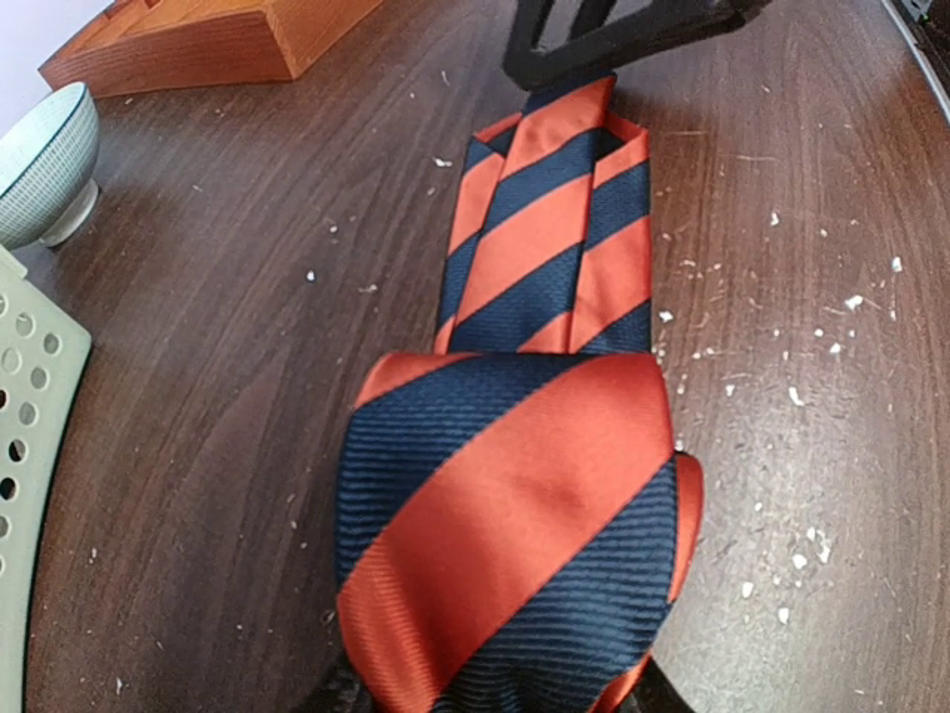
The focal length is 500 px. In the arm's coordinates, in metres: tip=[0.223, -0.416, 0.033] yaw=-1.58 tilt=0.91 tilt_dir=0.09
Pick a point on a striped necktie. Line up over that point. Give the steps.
Striped necktie: at (520, 504)
Where the gripper would land: (493, 626)
Gap right in the picture ≈ 0.009 m
Gap up in the picture ≈ 0.018 m
Picture right, in the arm's axes = (cos(yaw), sin(yaw)) = (cos(-1.58), sin(-1.58)) = (-0.009, -1.000)
Picture up, in the arm's axes = (-sin(yaw), cos(yaw)) = (1.000, -0.009)
Move = gap right * picture right + gap up * picture up = 0.009 * (-0.009, -1.000) + 0.018 * (1.000, -0.009) = (0.018, -0.009) m
Goal = tip + move = (0.223, -0.416) + (0.018, -0.009) = (0.241, -0.425) m
Distance to move = sqrt(0.018^2 + (-0.009)^2) = 0.02012 m
Lined up to begin with (within 0.02 m)? 0.02012 >= 0.02, so no
